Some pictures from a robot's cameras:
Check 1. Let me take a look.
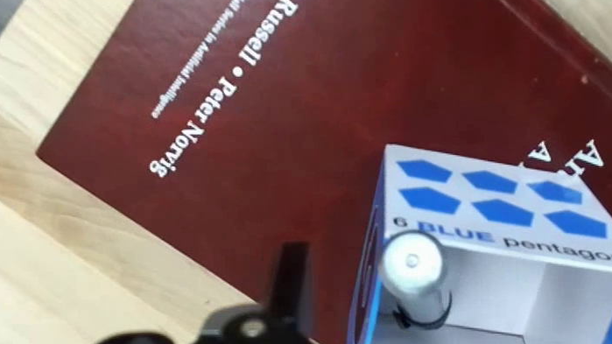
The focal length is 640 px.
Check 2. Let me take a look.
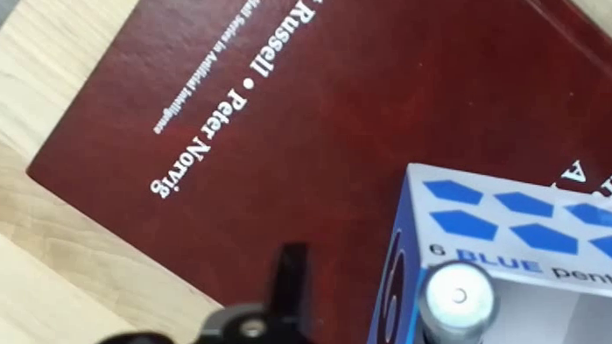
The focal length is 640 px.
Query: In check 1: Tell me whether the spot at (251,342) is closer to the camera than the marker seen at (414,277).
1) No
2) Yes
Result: 2) Yes
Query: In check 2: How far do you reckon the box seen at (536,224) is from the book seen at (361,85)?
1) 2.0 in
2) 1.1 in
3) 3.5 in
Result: 3) 3.5 in
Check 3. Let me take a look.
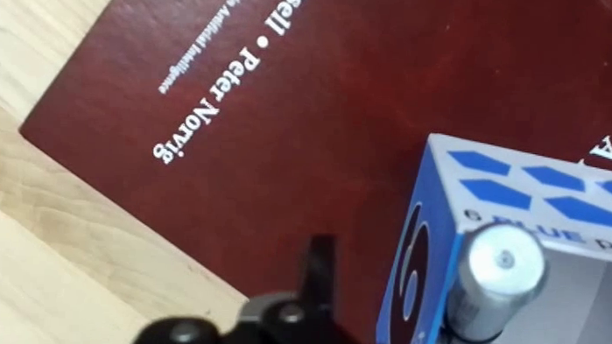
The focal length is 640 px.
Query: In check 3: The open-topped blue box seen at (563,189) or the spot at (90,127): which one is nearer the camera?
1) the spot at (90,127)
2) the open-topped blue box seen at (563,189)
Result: 2) the open-topped blue box seen at (563,189)
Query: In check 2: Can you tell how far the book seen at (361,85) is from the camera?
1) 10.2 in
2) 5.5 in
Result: 1) 10.2 in
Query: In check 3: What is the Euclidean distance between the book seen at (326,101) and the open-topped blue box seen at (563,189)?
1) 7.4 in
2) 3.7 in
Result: 2) 3.7 in
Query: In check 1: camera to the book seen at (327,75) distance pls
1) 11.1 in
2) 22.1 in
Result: 1) 11.1 in
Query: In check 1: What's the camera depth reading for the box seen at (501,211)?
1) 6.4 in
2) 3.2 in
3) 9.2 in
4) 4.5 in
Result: 3) 9.2 in
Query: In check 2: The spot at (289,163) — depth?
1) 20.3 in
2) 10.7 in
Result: 2) 10.7 in
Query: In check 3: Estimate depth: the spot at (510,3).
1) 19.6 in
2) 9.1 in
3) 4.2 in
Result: 2) 9.1 in
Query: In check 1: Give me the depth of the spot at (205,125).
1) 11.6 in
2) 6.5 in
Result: 1) 11.6 in
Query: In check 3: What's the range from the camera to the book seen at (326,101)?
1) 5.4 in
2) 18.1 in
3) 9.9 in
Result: 3) 9.9 in
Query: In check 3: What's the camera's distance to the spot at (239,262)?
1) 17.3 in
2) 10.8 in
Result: 2) 10.8 in
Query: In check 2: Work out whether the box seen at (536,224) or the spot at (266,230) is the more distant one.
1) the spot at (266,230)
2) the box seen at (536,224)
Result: 1) the spot at (266,230)
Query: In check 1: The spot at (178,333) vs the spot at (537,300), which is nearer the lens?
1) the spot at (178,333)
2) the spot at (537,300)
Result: 2) the spot at (537,300)
